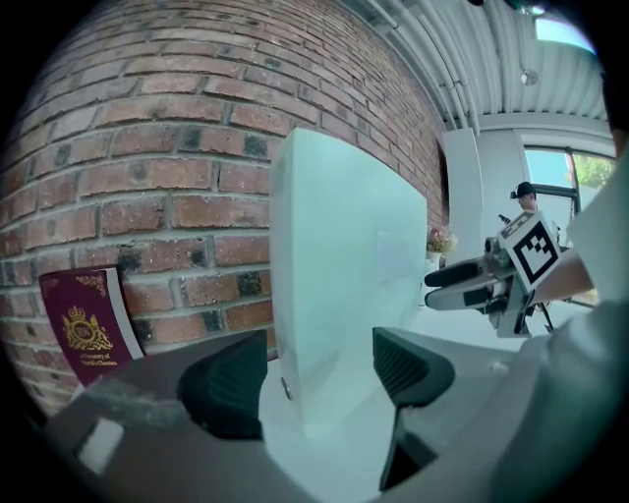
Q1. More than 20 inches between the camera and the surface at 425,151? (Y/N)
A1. Y

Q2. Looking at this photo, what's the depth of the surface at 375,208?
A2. About 5 inches.

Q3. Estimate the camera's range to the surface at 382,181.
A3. Somewhere near 5 inches.

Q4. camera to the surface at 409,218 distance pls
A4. It's about 6 inches away.

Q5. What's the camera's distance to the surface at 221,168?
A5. I'd say 7 inches.

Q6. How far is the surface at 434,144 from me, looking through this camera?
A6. Approximately 31 inches.

